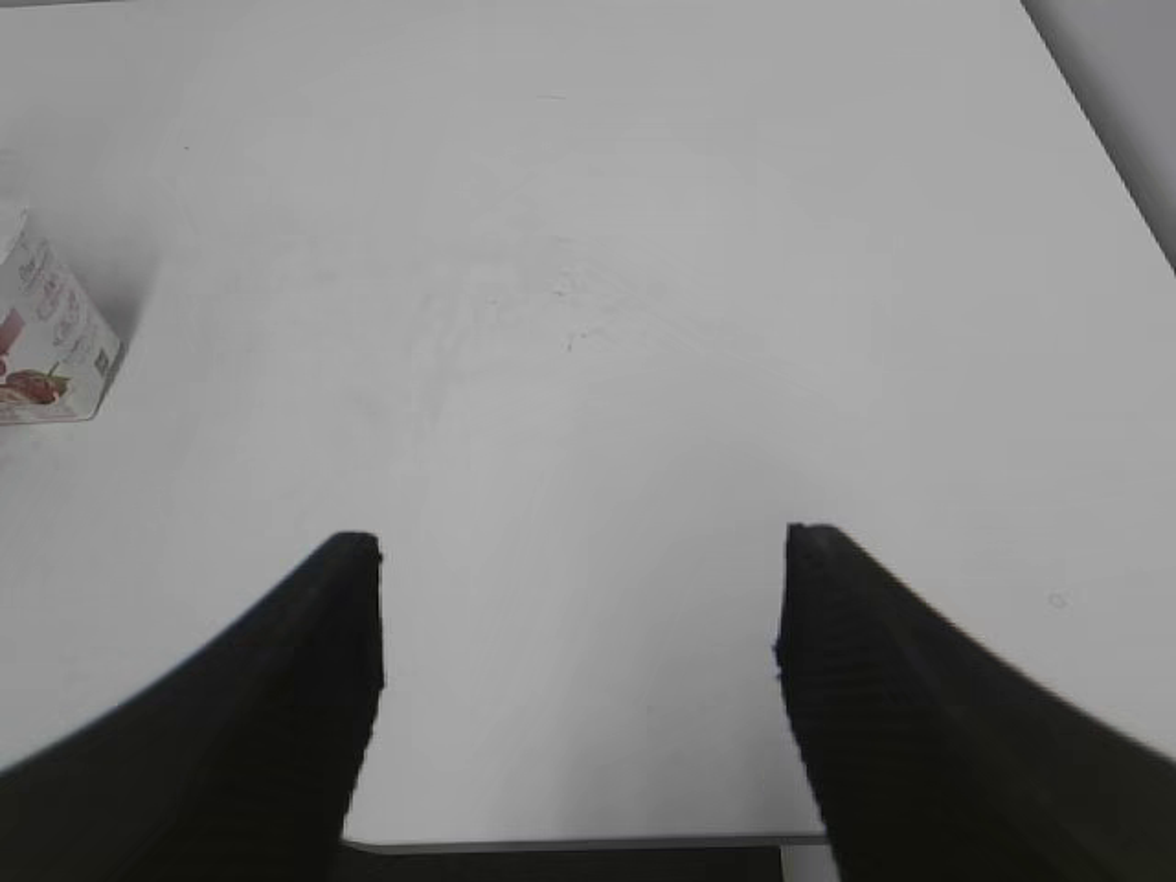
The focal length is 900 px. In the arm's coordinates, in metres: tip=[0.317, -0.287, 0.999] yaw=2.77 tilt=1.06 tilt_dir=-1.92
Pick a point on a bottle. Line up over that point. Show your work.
Bottle: at (46, 339)
Where the gripper would land: (606, 880)
Error right in the image ≈ -0.241 m
Error up in the image ≈ 0.218 m
Image right, in the arm's axes = (cos(yaw), sin(yaw)) = (cos(2.77), sin(2.77)) = (-0.932, 0.363)
Image up, in the arm's axes = (-sin(yaw), cos(yaw)) = (-0.363, -0.932)
Move = error right × image right + error up × image up = -0.241 × (-0.932, 0.363) + 0.218 × (-0.363, -0.932) = (0.145, -0.291) m
Goal = tip + move = (0.317, -0.287) + (0.145, -0.291) = (0.462, -0.578) m
Length of the move = √(0.145² + (-0.291)²) = 0.325 m
Lined up already (within 0.02 m)? 0.325 ≥ 0.02, so no
